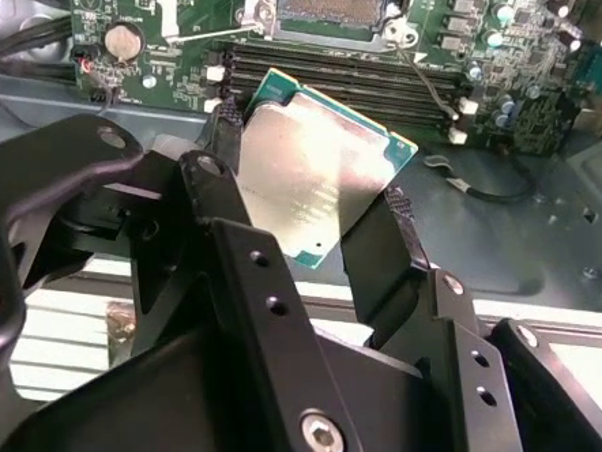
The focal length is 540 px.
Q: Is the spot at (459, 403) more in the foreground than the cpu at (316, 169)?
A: yes
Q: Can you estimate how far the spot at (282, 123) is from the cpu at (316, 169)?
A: around 1.6 cm
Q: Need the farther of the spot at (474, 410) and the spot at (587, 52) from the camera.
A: the spot at (587, 52)
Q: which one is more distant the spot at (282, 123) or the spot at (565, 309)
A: the spot at (565, 309)
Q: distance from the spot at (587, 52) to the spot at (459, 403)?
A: around 29.2 cm
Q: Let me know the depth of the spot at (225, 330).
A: around 7.9 cm
